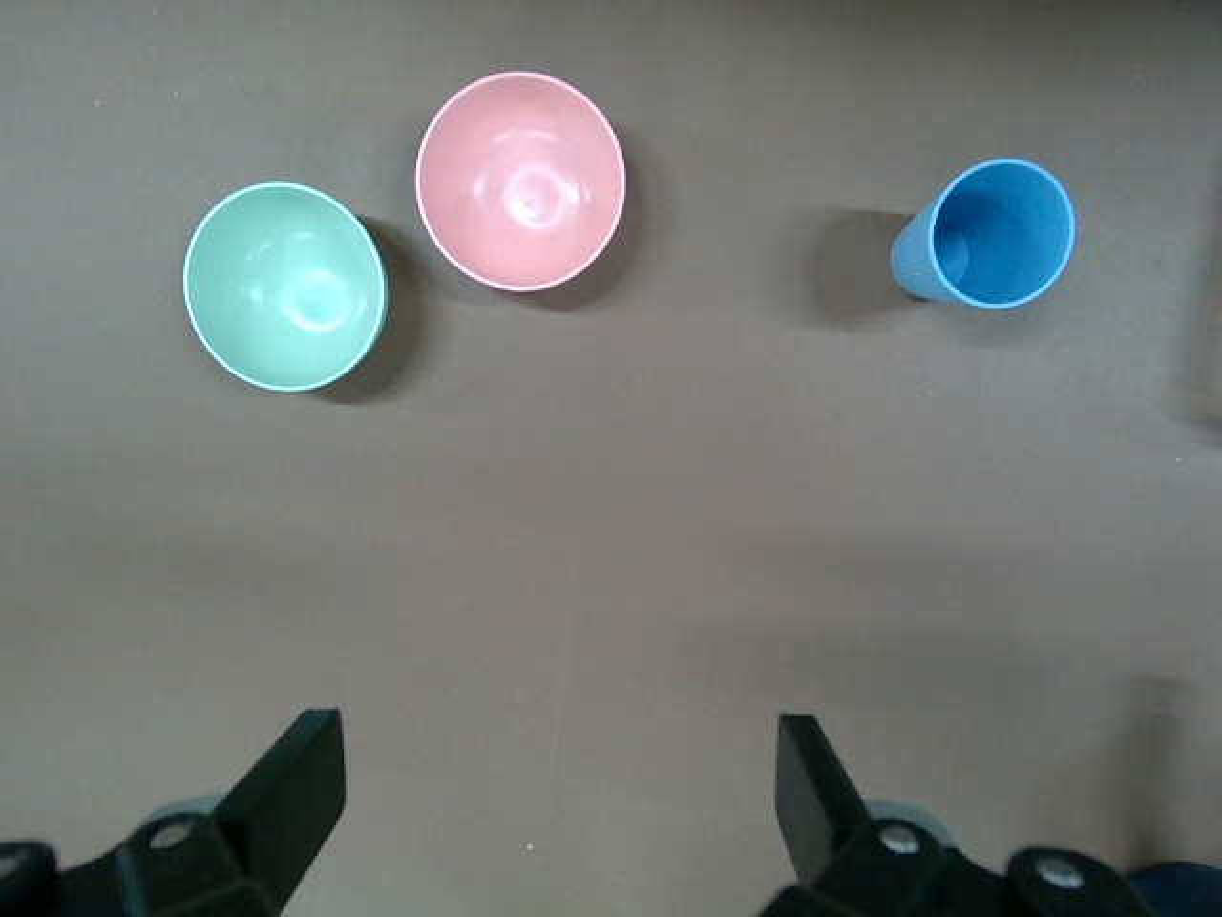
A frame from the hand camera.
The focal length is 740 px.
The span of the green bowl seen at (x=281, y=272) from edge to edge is 13.1 cm.
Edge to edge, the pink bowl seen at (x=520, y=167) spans 13.6 cm.
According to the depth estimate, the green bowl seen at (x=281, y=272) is 52.6 cm from the camera.
